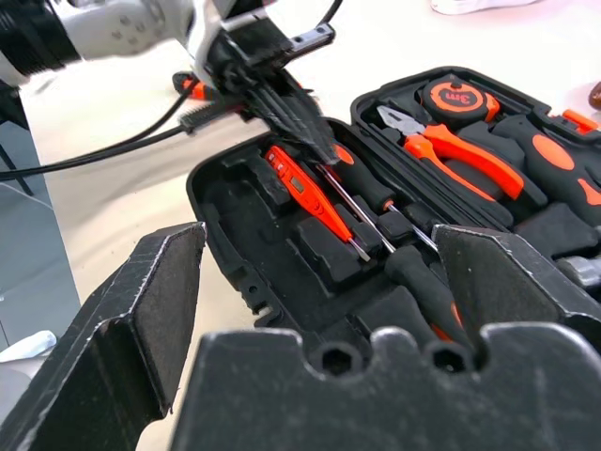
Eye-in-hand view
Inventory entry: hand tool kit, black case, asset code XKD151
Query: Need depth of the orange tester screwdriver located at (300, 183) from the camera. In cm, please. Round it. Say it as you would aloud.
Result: Twenty-seven centimetres
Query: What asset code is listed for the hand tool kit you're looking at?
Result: Asset code XKD151
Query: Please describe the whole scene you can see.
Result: An open black tool case holds orange and black hand tools, including pliers, a tape measure and screwdrivers. Another robot arm with a dark gripper reaches over the case from the upper left, trailing black cables. Dark gripper parts fill the near edge of the view.
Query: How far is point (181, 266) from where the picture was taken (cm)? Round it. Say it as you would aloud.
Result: Eight centimetres
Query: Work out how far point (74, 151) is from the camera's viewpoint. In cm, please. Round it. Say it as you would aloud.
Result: Thirty-five centimetres
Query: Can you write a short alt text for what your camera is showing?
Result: An open black case of orange and black hand tools lies on a table, with a robot gripper reaching over it.
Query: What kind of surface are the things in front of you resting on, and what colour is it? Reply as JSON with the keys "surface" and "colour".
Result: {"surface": "tabletop", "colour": "pale cream"}
